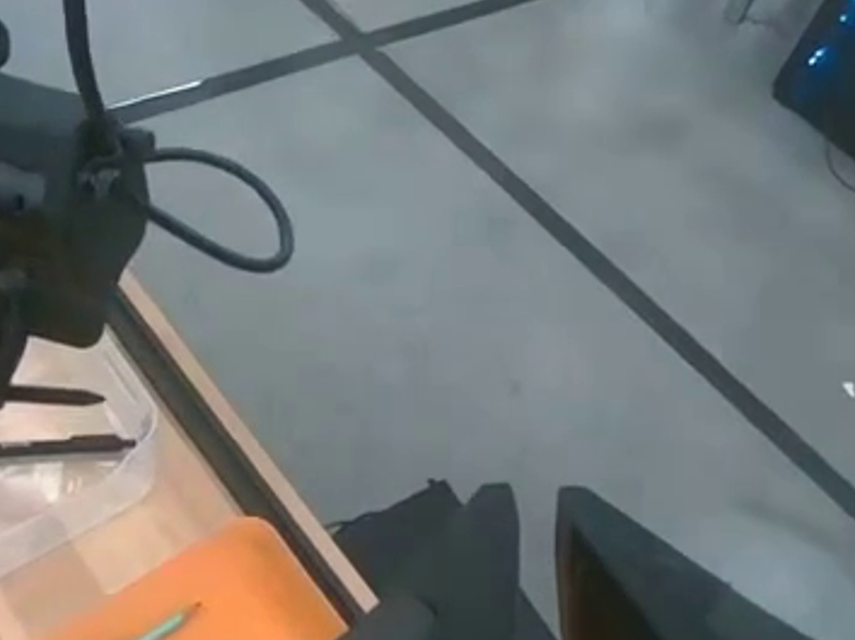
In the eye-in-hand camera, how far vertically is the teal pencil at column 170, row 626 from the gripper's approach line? 23.8 centimetres down
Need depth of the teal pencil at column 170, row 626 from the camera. Approximately 47.6 centimetres
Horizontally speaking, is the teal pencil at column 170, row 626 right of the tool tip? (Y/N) N
